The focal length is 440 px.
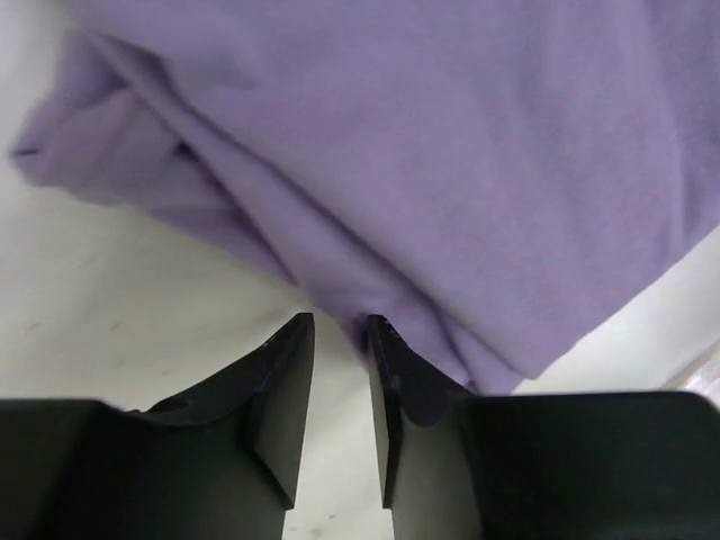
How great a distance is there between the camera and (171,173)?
127 millimetres

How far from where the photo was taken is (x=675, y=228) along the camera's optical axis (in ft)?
0.618

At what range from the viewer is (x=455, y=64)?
13.6 cm

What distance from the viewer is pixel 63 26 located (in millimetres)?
110

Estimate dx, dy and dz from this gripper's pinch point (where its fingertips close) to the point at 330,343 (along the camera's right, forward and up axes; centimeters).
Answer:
(-0.4, 3.4, -1.2)

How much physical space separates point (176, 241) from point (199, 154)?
3.3cm

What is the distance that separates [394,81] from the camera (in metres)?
0.131

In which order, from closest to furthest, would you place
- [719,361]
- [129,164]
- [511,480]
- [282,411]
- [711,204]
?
[511,480] → [282,411] → [129,164] → [711,204] → [719,361]

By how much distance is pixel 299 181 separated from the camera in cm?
13.2

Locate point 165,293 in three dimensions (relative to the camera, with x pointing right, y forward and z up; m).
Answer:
(-0.064, 0.151, -0.006)

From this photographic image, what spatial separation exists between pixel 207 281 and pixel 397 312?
0.228 feet

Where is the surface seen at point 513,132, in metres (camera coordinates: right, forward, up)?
(0.057, 0.153, 0.050)

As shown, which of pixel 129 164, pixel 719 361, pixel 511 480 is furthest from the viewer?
pixel 719 361

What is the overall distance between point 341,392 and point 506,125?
12.9 cm

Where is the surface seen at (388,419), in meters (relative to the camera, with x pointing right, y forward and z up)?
(0.006, 0.070, -0.023)

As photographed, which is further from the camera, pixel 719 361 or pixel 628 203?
pixel 719 361

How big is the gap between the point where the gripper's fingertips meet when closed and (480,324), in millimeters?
57

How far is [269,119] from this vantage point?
0.401 feet

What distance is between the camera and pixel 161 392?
16.9cm

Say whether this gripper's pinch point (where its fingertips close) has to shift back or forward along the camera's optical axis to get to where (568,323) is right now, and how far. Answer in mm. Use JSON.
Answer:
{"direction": "forward", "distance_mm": 40}

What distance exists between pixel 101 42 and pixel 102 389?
4.63 inches

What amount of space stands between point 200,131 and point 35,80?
0.043 metres

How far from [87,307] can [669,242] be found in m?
0.235

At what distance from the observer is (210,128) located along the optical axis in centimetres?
12.3

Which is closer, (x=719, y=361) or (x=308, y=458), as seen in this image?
(x=308, y=458)

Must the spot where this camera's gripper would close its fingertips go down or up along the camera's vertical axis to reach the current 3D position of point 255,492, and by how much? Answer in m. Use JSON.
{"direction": "down", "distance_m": 0.019}

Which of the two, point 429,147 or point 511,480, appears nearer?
point 511,480
